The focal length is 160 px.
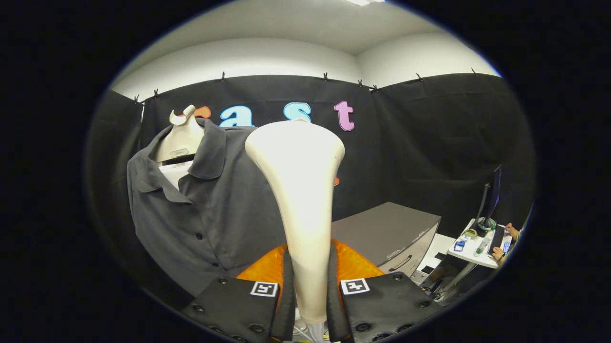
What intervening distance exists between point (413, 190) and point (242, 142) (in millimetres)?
1464

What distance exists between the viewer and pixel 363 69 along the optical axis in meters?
1.706

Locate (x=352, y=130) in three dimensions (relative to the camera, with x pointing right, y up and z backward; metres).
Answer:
(0.387, 0.488, -1.306)

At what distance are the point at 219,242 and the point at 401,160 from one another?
1521mm

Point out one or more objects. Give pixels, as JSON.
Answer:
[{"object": "monitor", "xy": [492, 198]}, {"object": "hanger form", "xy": [181, 138]}]

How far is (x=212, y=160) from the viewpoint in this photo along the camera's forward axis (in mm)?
283

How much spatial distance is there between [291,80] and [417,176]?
1436mm

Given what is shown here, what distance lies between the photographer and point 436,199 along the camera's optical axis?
1026 mm

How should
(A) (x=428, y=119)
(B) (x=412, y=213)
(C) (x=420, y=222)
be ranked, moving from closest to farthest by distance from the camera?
1. (C) (x=420, y=222)
2. (B) (x=412, y=213)
3. (A) (x=428, y=119)

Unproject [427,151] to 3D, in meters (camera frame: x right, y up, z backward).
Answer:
(1.008, 0.260, -1.040)

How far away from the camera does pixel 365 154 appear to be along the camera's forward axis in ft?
4.570

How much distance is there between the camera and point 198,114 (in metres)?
0.757

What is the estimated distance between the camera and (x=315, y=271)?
0.347 feet

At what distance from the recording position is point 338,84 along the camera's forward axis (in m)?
1.207

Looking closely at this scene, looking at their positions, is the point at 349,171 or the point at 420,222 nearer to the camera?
the point at 420,222

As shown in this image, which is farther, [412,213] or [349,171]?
[349,171]

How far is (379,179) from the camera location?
1503 millimetres

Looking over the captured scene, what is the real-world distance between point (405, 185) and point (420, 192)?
179 millimetres
